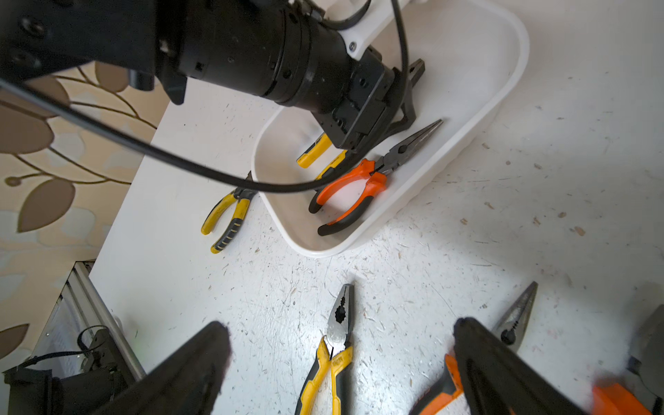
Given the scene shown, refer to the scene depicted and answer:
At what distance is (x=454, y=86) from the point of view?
0.24 meters

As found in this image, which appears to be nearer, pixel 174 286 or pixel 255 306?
pixel 255 306

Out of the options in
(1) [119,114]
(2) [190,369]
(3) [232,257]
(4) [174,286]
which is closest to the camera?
(2) [190,369]

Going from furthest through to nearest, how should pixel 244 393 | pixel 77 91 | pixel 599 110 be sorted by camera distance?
pixel 77 91 → pixel 244 393 → pixel 599 110

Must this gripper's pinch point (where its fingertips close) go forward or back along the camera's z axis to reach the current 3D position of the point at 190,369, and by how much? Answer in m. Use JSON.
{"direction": "back", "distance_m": 0.021}

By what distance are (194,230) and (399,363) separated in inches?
13.07

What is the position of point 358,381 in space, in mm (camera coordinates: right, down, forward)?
(22, 155, 216)

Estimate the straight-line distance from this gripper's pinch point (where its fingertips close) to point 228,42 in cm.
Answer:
14.4

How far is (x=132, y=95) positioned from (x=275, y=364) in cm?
58.2

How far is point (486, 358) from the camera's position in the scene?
7.4cm

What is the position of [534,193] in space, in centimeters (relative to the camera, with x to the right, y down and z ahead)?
(16.5, -0.7, 19.2)

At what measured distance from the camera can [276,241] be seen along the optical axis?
292 mm

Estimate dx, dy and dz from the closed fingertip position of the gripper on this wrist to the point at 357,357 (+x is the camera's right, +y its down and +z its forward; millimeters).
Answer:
(20, 86, 126)

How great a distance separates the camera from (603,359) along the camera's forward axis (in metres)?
0.15

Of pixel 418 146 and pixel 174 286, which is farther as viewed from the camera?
pixel 174 286

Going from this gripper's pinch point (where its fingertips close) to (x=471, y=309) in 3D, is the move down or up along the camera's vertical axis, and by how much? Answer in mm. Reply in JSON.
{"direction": "down", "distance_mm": 31}

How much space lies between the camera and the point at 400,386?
0.659 ft

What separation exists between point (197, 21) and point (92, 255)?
2.188 ft

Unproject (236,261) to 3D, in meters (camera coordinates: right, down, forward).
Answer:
(-0.133, 0.073, 0.313)

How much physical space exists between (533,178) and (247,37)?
0.766 ft

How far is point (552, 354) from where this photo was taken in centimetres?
16.6

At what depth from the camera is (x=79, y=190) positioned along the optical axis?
1.568ft

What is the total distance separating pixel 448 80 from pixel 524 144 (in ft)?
0.31

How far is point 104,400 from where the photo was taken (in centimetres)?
32.9

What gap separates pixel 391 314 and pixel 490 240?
0.347 ft

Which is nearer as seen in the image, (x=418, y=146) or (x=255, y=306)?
(x=418, y=146)

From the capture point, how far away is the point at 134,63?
10.4 cm
